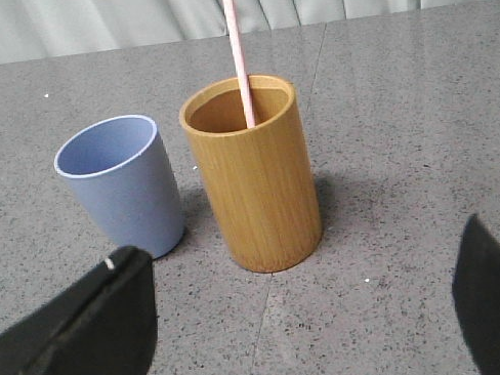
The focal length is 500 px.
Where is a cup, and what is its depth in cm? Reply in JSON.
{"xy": [144, 206], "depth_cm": 38.3}
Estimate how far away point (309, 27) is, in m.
0.766
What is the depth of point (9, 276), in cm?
44.4
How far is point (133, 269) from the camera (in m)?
0.103
